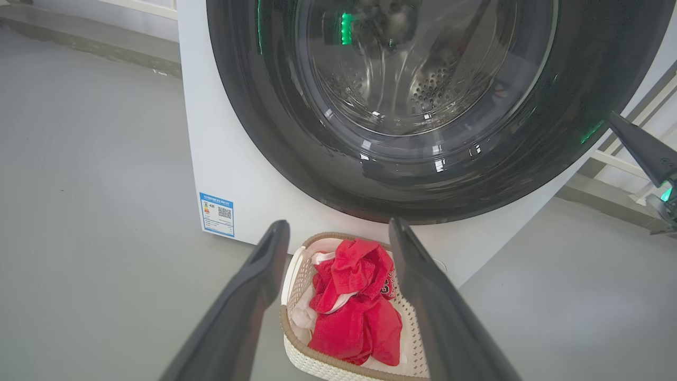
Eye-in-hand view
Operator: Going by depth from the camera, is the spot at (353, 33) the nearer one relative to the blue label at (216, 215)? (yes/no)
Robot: yes
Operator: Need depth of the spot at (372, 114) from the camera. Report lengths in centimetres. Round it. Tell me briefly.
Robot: Roughly 40 cm from the viewpoint.
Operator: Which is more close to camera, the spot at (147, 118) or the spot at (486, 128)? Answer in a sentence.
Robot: The nearer one is the spot at (486, 128).
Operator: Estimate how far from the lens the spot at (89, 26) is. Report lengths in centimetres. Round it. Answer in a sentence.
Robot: Its depth is about 111 cm.
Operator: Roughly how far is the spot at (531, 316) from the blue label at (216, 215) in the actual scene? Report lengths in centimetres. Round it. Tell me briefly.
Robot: 84 cm or so.
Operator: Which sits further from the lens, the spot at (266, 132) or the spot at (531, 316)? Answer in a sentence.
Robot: My answer is the spot at (531, 316).
